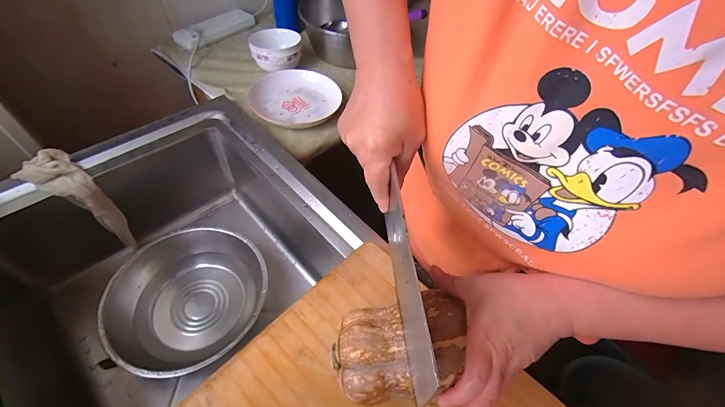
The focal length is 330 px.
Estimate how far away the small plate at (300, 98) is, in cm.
75.0
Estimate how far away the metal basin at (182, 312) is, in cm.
61.8
